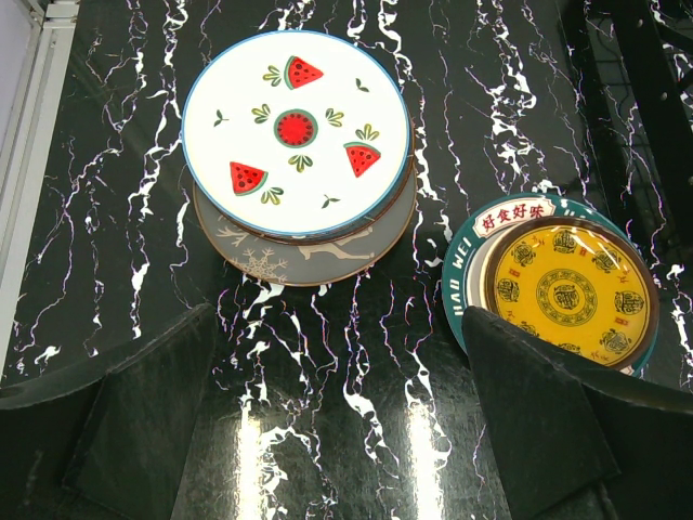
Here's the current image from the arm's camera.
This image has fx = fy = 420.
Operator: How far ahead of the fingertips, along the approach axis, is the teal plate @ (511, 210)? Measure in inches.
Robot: It's 9.0in.
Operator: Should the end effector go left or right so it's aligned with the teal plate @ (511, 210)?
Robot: Pretty sure it's right.
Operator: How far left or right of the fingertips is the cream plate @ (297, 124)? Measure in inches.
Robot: That's 1.9in left.
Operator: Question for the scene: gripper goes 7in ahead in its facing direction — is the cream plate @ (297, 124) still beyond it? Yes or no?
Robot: Yes.
